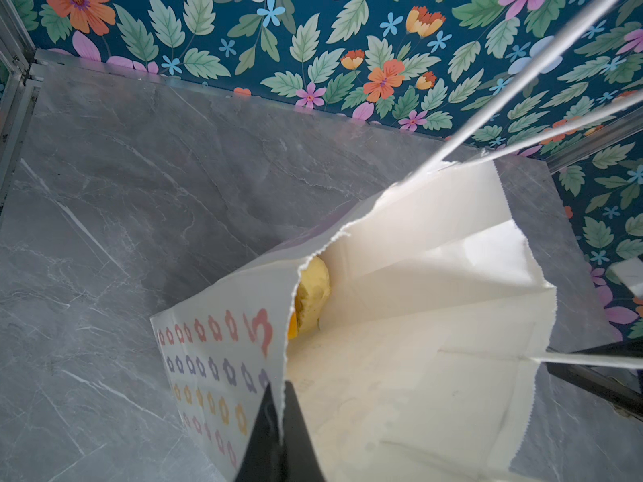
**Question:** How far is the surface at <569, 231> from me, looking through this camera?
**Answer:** about 74.9 cm

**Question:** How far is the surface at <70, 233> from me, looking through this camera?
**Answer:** about 29.6 cm

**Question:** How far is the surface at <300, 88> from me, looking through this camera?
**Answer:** about 51.3 cm

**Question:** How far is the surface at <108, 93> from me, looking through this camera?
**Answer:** about 37.2 cm

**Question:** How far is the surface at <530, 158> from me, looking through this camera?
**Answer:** about 79.4 cm

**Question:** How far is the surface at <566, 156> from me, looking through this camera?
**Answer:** about 81.2 cm

